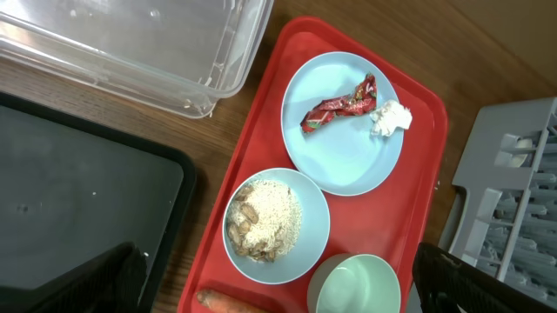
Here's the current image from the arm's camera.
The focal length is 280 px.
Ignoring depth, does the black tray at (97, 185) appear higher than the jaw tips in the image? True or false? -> True.
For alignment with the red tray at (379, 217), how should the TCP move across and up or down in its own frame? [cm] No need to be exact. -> Aligning the claw with the red tray at (379, 217) in gripper coordinates takes 14 cm to the right and 18 cm down.
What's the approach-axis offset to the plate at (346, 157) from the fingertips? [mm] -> Roughly 268 mm ahead of the tips.
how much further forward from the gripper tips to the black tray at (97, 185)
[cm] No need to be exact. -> That'd be 16 cm.
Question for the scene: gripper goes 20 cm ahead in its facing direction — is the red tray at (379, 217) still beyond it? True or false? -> true
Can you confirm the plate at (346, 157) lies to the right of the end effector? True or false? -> true
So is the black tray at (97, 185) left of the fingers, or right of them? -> Hmm, left.
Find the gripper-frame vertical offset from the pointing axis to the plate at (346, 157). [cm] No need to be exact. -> The up/down offset of the plate at (346, 157) from the tool axis, in gripper coordinates, is 9 cm down.
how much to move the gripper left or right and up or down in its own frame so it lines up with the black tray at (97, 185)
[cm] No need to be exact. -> Aligning the claw with the black tray at (97, 185) in the tool frame takes 17 cm to the left and 7 cm down.
